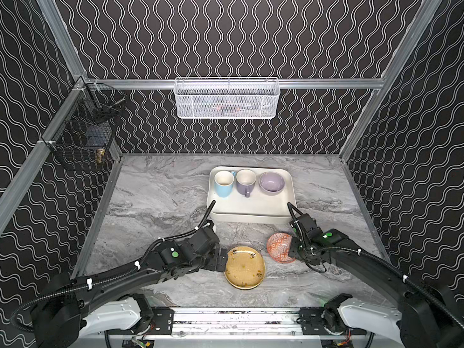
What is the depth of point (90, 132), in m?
0.92
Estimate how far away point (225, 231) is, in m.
0.96
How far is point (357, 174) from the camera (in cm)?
115.5
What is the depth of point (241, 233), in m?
0.96
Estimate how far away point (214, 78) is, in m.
0.96
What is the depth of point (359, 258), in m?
0.54
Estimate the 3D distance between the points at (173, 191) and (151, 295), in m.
0.43
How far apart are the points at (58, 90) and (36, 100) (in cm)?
12.7
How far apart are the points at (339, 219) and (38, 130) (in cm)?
113.3
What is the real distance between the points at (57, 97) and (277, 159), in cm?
95.7
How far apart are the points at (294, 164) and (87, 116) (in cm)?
97.3
